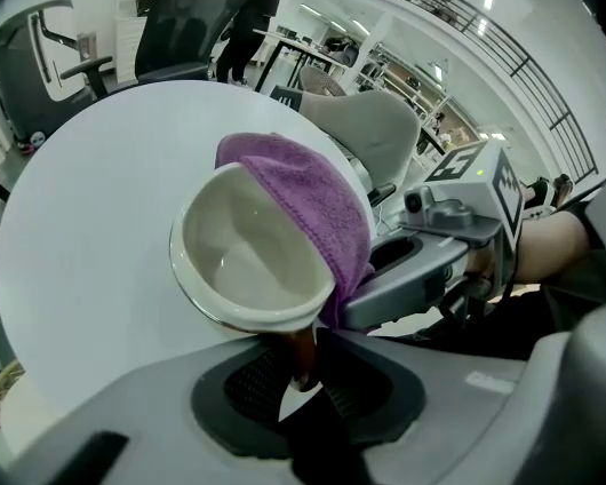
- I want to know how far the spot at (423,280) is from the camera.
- Estimated at 3.5 in.
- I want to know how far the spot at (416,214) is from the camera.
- Estimated at 5.4 in.
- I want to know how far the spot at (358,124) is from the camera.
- Estimated at 21.8 in.
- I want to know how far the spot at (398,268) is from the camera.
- Estimated at 4.0 in.
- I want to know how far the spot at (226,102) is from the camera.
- Estimated at 9.2 in.
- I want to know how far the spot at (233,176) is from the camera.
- Estimated at 3.7 in.
